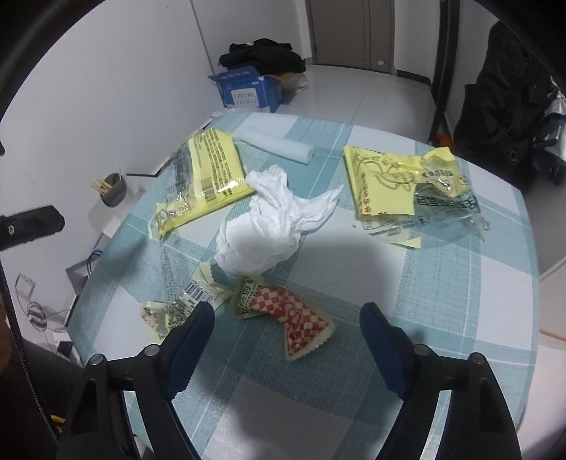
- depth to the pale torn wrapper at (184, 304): 5.1 inches
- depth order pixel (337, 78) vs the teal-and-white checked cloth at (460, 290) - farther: pixel (337, 78)
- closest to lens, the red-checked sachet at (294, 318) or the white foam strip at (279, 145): the red-checked sachet
